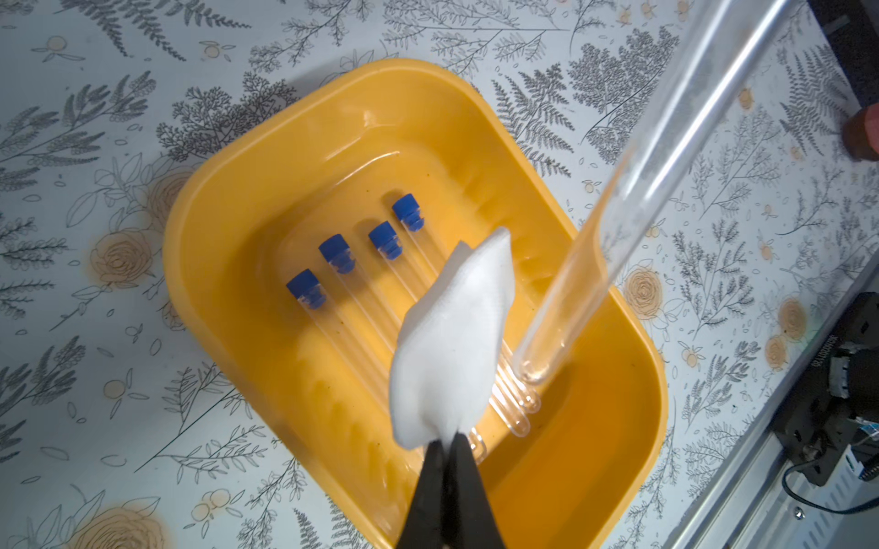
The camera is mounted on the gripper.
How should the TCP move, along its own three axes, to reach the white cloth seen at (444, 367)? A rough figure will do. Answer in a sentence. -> Go 0 mm right, 24 mm up and 6 mm forward.
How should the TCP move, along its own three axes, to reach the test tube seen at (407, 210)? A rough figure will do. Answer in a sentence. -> Go 22 mm left, 33 mm up and 127 mm forward.
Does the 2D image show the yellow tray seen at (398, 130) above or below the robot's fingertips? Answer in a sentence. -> In the 2D image, the yellow tray seen at (398, 130) is above the robot's fingertips.
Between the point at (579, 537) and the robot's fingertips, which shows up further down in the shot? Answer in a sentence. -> In the shot, the point at (579, 537) appears further down.
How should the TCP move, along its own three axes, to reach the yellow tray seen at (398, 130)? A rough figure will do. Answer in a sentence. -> Go 28 mm left, 75 mm up and 145 mm forward.
